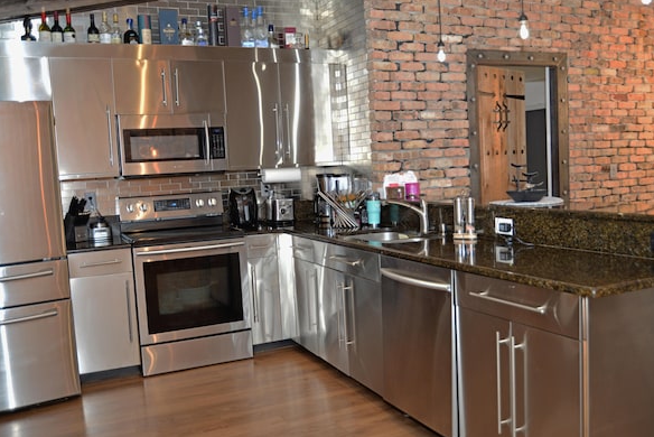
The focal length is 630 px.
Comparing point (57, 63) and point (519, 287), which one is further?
point (57, 63)

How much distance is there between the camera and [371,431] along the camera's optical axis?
10.6 ft

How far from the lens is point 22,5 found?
3807 millimetres

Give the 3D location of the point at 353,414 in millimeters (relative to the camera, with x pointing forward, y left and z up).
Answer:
(3466, -145, -1073)

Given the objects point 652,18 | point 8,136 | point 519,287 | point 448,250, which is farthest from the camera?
point 652,18

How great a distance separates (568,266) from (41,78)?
3574 millimetres

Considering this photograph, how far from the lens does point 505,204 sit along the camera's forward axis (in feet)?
11.7

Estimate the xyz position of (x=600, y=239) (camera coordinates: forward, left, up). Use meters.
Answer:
(2.85, -1.25, -0.09)

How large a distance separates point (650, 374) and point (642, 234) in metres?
0.63

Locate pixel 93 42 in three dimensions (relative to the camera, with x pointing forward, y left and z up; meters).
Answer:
(4.52, 1.67, 1.26)

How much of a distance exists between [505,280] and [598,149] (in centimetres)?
357

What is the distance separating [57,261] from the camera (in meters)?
3.96

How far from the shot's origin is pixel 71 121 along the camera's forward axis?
4376 millimetres

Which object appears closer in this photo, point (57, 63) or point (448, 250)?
point (448, 250)

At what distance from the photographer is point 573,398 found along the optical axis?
2.20 metres

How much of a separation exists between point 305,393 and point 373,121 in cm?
201

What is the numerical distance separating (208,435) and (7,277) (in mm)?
1596

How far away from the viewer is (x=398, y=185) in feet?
15.1

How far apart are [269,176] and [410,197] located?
116 centimetres

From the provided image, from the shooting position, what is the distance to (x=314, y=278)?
170 inches

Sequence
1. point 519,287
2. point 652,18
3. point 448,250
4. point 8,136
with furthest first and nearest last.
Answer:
point 652,18 → point 8,136 → point 448,250 → point 519,287

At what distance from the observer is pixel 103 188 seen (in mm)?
4820

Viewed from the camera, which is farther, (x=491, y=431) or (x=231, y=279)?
(x=231, y=279)
